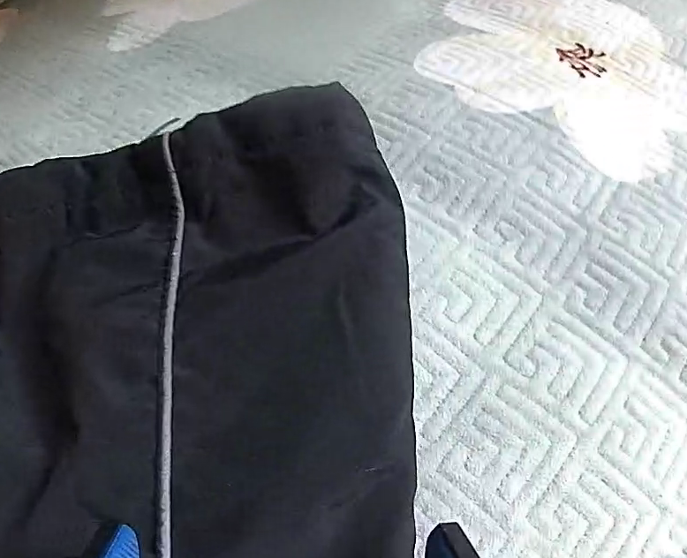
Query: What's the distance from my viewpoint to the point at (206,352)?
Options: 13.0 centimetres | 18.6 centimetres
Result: 18.6 centimetres
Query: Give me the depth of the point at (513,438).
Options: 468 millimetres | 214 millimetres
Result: 214 millimetres
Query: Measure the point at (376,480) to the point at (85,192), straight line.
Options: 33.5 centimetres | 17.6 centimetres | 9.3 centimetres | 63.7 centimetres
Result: 17.6 centimetres
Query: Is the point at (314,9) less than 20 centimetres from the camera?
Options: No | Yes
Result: No
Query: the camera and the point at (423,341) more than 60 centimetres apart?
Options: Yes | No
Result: No
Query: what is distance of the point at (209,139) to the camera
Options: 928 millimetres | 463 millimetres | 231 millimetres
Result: 231 millimetres
